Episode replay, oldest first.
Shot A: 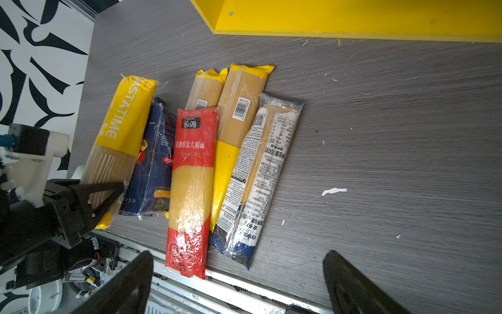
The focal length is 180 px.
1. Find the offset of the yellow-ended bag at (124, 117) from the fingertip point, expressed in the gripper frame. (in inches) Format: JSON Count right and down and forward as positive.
{"right_in": -7.8, "down_in": -0.4, "forward_in": 9.6}
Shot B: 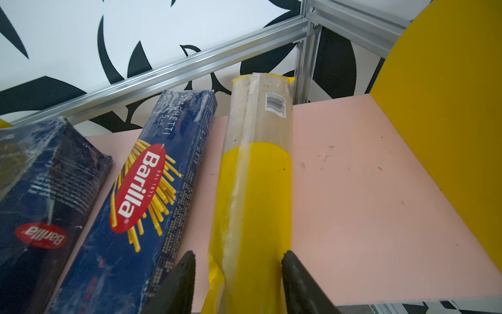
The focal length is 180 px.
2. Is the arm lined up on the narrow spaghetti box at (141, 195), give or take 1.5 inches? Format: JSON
{"estimate": false}
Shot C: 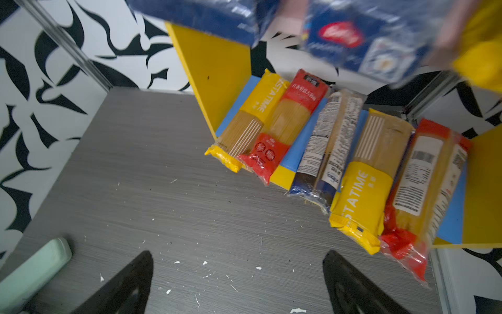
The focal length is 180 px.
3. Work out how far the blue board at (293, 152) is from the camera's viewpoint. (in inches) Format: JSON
{"estimate_in": 15.1}
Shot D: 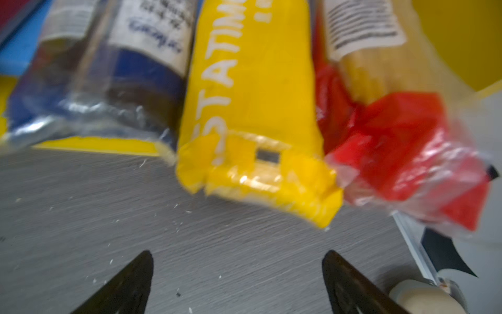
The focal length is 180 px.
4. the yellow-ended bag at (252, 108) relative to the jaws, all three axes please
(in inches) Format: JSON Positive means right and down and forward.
{"right_in": 0.3, "down_in": -2.8, "forward_in": 0.5}
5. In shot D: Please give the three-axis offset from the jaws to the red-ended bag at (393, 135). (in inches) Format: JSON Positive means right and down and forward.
{"right_in": 2.6, "down_in": -2.4, "forward_in": 0.3}
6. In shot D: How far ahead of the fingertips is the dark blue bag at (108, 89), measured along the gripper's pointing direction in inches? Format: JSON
{"estimate_in": 0.9}
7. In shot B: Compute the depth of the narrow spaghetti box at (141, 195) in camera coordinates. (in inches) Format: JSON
{"estimate_in": 6.0}
